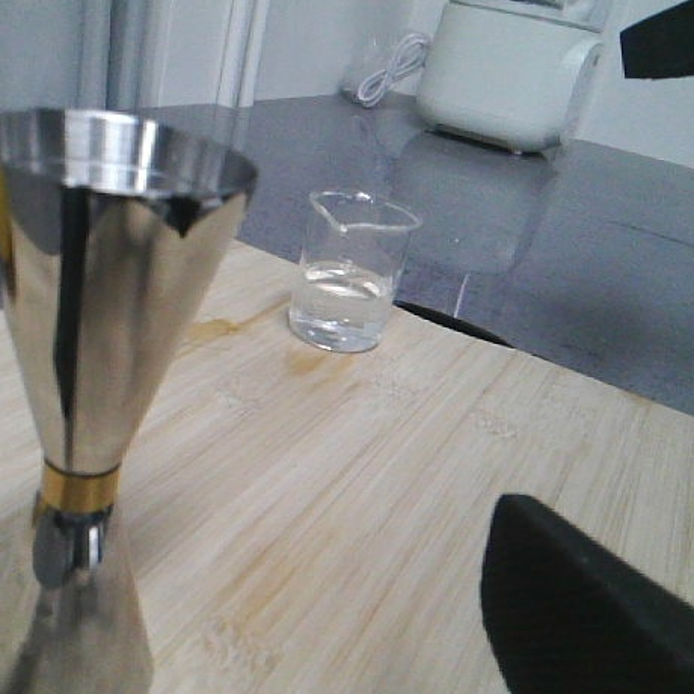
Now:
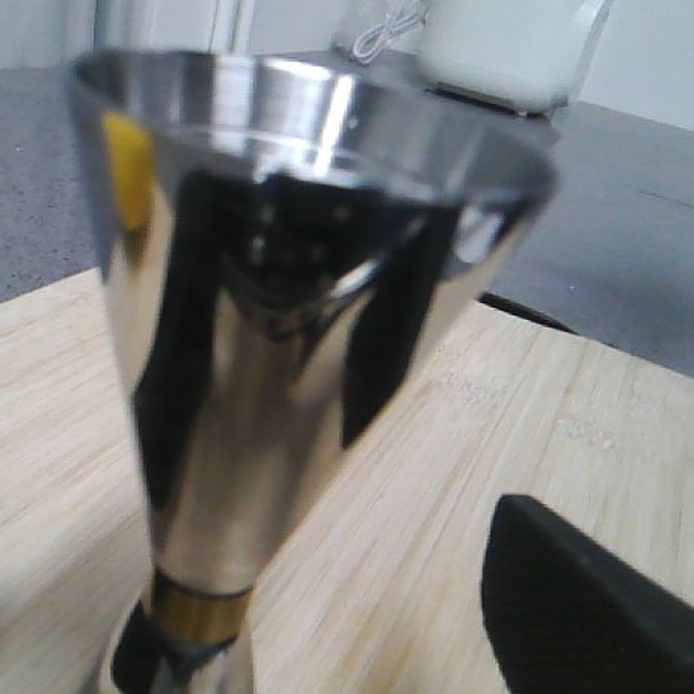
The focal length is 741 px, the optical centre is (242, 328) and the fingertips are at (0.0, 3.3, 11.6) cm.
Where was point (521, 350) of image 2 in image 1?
[450, 358]
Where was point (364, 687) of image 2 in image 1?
[247, 599]
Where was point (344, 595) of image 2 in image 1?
[246, 535]
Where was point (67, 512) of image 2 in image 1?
[31, 467]
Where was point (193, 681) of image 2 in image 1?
[78, 544]
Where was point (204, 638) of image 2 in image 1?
[83, 509]
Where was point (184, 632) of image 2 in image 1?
[69, 506]
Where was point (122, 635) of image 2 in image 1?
[31, 518]
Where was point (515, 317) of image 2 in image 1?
[452, 331]
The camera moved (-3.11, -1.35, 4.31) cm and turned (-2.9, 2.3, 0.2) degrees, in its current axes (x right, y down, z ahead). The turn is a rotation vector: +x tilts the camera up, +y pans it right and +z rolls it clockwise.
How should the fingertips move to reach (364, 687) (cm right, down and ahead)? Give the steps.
Same point in image 1: (247, 599)
Lens distortion: small
Without the rotation = (247, 599) rotated by (2.9, -2.3, -0.2) degrees = (218, 557)
Disparity in x = 218 - 364 = -146 px
Pixels from centre = 218 - 242 = -24 px
Depth = (focal length * move right - pixels from centre * move ahead) / disparity = (741 * (-3.11) - (-24) * 4.31) / (-146) = (-2304.51 - (-103.44)) / (-146) = -2201.07 / (-146) = 15.1 cm
Right of the camera = (x - centre x) * depth / focal length = (364 - 242) * 15.1 / 741 = 2.5 cm
Down from the camera = (y - centre y) * depth / focal length = (687 - 328) * 15.1 / 741 = 7.3 cm
Offset = (right, down, depth) - fingertips = (2.5, 7.3, 15.1) - (0.0, 3.3, 11.6) = (2.5, 4.0, 3.5) cm
Is that point where the fingertips would close? no
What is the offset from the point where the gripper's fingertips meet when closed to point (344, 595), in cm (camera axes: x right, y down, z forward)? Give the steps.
Same point in image 1: (246, 535)
Lens distortion: small
Without the rotation = (246, 535) rotated by (2.9, -2.3, -0.2) degrees = (217, 495)
Disparity in x = 217 - 344 = -127 px
Pixels from centre = 217 - 242 = -25 px
Depth = (focal length * move right - pixels from centre * move ahead) / disparity = (741 * (-3.11) - (-25) * 4.31) / (-127) = (-2304.51 - (-107.75)) / (-127) = -2196.76 / (-127) = 17.3 cm
Right of the camera = (x - centre x) * depth / focal length = (344 - 242) * 17.3 / 741 = 2.4 cm
Down from the camera = (y - centre y) * depth / focal length = (595 - 328) * 17.3 / 741 = 6.2 cm
Offset = (right, down, depth) - fingertips = (2.4, 6.2, 17.3) - (0.0, 3.3, 11.6) = (2.4, 2.9, 5.7) cm
Is that point where the fingertips would close? no
